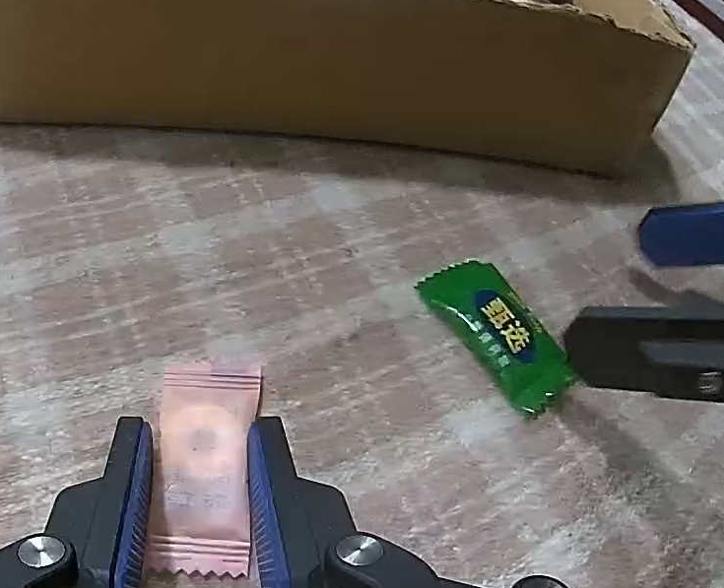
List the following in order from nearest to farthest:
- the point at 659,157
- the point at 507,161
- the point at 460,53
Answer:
the point at 460,53, the point at 507,161, the point at 659,157

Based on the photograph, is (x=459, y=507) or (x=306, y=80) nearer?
(x=459, y=507)

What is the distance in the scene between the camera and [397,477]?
0.131m

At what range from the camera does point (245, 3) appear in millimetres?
145

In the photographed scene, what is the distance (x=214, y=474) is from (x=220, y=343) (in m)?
0.034

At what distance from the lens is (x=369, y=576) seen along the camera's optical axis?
77 millimetres

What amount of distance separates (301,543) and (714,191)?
0.828 ft

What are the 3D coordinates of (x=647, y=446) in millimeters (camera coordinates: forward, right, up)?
(151, 81, -41)

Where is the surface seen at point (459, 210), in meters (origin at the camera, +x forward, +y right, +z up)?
(0.191, 0.032, 0.026)

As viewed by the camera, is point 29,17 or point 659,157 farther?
point 659,157

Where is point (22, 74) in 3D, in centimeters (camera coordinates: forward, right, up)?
(15.0, -9.7, 6.6)

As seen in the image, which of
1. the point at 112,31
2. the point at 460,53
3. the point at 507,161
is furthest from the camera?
the point at 507,161

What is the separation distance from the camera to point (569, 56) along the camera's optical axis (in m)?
0.172

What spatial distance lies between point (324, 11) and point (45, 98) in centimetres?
8.9

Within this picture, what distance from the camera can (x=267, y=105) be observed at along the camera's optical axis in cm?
17.8

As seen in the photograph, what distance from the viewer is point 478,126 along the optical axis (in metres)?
0.195

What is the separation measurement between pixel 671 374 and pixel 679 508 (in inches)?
2.13

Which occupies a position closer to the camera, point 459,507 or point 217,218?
point 459,507

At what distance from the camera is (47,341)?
0.128m

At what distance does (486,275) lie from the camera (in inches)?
6.67

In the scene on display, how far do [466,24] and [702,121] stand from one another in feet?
0.686

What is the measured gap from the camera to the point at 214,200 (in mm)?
168

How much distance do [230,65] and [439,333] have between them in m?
0.095
